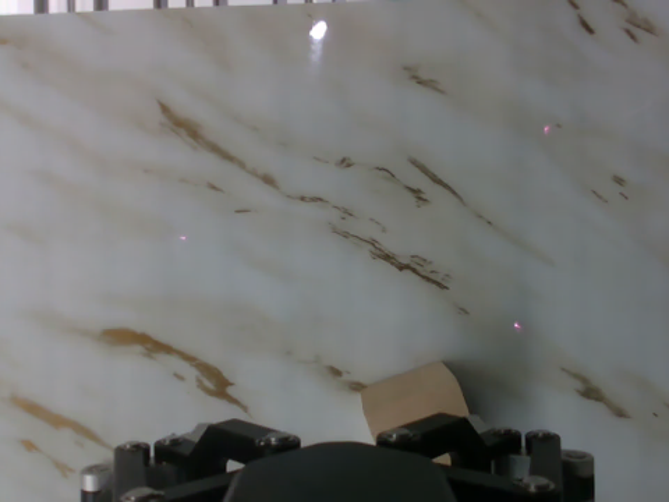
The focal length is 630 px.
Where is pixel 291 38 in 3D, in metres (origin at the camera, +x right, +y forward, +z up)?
(-0.027, 0.404, 0.136)

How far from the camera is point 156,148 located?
405mm

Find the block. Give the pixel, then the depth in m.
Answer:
(414, 400), 0.348 m

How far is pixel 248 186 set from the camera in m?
0.405

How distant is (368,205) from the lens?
40.5cm

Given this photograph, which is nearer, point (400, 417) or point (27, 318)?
point (400, 417)

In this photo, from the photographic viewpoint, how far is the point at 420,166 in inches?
15.93

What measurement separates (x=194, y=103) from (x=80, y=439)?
226 millimetres

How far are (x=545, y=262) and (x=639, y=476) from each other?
15.1 cm

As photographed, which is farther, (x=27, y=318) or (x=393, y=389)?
(x=27, y=318)

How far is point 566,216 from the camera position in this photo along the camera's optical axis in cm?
40.4

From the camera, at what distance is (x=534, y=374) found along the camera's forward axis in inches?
15.97

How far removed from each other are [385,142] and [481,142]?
62mm

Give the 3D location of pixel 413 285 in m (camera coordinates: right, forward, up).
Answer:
(0.051, 0.406, -0.022)

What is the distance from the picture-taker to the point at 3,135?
0.406 m

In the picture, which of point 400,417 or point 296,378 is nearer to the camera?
point 400,417

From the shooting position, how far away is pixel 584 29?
40.3 centimetres

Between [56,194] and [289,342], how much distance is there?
6.91 inches
